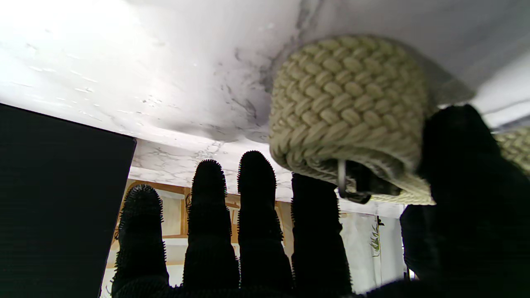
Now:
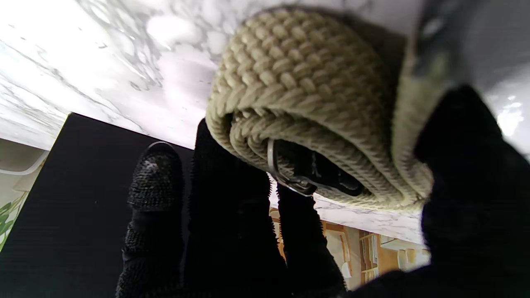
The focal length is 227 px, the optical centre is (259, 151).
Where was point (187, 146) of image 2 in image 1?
[69, 118]
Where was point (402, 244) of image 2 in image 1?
hidden
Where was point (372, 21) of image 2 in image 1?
moved
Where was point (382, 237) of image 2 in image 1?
hidden
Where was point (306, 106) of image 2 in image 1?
moved
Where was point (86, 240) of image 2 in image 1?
out of view
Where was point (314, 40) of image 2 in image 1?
moved
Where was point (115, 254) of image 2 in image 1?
out of view
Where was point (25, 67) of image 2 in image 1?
out of view
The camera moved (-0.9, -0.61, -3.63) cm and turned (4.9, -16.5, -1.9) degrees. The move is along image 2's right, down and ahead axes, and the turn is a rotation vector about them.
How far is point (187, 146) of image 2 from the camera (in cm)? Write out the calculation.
In image 1: (69, 118)
Lens distortion: small
With the camera's turn undone = (69, 118) rotated by (-4.9, 16.5, 1.9) degrees = (162, 137)
Shift in x = 162 − 187 = -25 px
Pixels from centre = 162 − 259 = -97 px
Depth = (focal length × move right − pixels from centre × move ahead) / shift = (227 × (-0.9) − (-97) × (-3.63)) / (-25) = (-204.3 − 352.11) / (-25) = -556.41 / (-25) = 22.3 cm
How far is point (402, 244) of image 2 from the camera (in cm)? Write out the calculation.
In image 1: hidden, so can't triangulate
Depth by eye ≈ 98.2 cm
